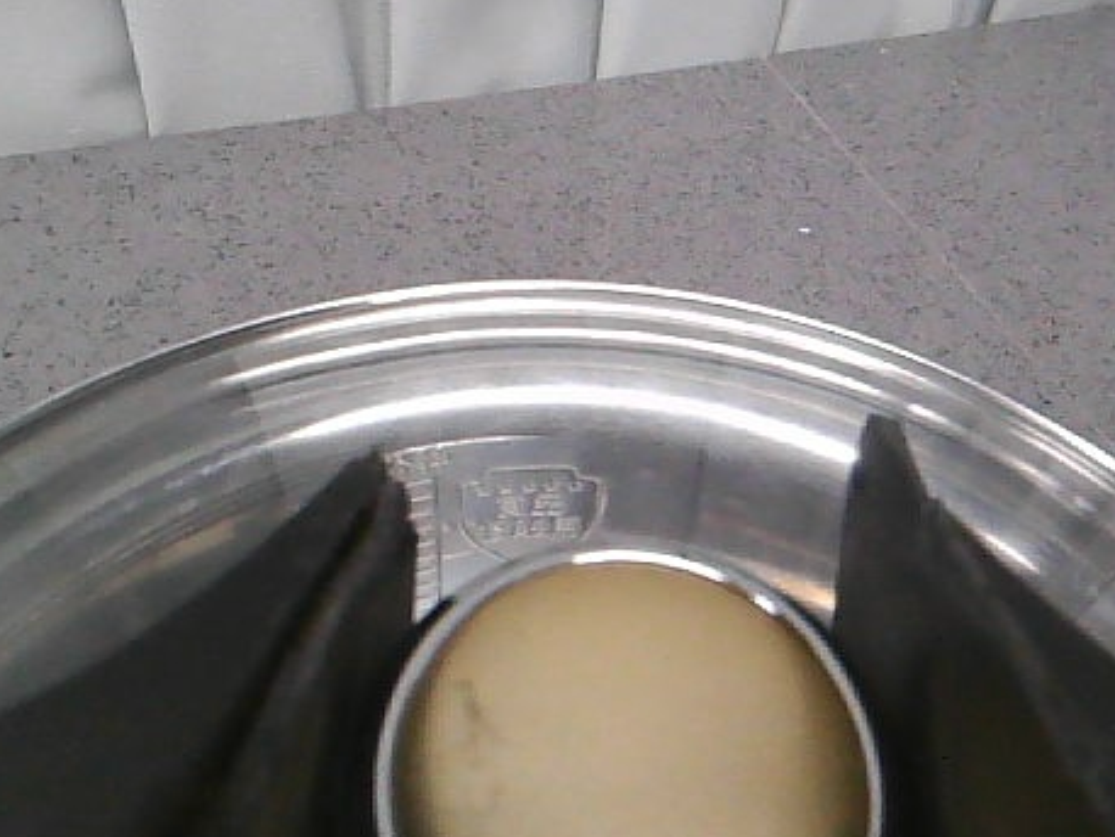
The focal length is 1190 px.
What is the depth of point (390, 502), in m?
0.11
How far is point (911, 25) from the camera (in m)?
0.61
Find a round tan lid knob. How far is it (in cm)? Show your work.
Pixel: (629, 762)
Edge pixels: (380, 739), (872, 739)
Span in pixels = 872 − 380 = 492 px
Real span ≈ 4.0 cm
Depth = focal length × real span / span in pixels = 1190 × 4.0 / 492 = 9.7 cm
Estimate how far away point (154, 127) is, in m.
0.47
